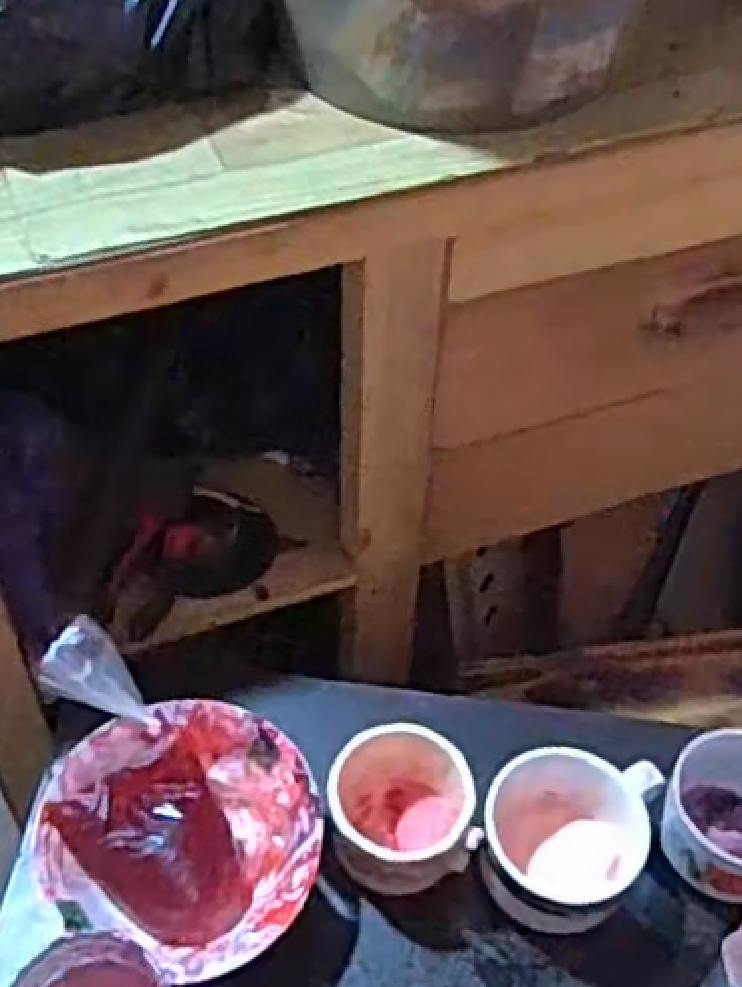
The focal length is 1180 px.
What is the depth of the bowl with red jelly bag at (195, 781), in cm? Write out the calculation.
Edge pixels: (37, 677), (323, 839)
Physical size ≈ 17.9 cm
Apparent size = √((323 - 37)² + (839 - 677)²) = 329 px
Depth = focal length · physical size / apparent size = 1180 · 17.9 / 329 = 64.2 cm
